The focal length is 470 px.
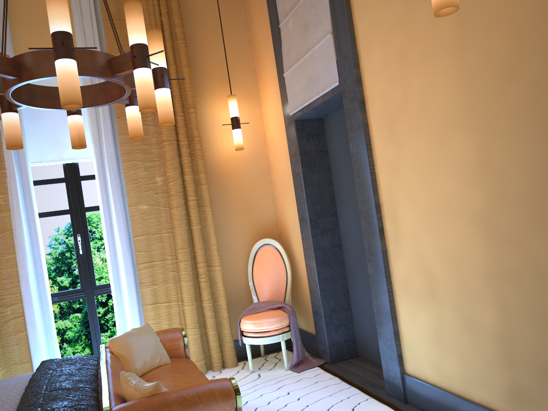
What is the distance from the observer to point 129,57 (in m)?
2.32

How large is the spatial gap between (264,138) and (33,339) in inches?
110

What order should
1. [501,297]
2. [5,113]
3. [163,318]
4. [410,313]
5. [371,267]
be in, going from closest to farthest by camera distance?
[501,297] < [5,113] < [410,313] < [371,267] < [163,318]

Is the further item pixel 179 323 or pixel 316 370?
pixel 179 323

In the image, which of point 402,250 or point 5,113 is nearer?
point 5,113

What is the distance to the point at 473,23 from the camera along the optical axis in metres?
2.23

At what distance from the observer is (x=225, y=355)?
444cm

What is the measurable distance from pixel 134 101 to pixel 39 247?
187 centimetres

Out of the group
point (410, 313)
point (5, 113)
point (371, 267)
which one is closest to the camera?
point (5, 113)

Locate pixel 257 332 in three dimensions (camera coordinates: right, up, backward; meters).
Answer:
(-0.14, -1.02, -4.12)

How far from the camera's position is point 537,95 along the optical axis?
1976mm

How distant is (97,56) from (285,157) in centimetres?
243

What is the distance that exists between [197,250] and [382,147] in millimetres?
2086

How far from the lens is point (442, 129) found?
8.25 ft

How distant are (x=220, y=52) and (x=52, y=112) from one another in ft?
5.62

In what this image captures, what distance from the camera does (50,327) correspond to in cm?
403

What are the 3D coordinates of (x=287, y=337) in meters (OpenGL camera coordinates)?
(0.12, -1.06, -4.13)

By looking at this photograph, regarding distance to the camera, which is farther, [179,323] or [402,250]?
[179,323]

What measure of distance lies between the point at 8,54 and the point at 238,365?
3.41 meters

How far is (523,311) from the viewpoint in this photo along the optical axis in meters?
2.19

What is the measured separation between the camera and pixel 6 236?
153 inches

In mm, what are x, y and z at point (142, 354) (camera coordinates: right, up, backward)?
(-914, -963, -3300)

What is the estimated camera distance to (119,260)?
4.23 m
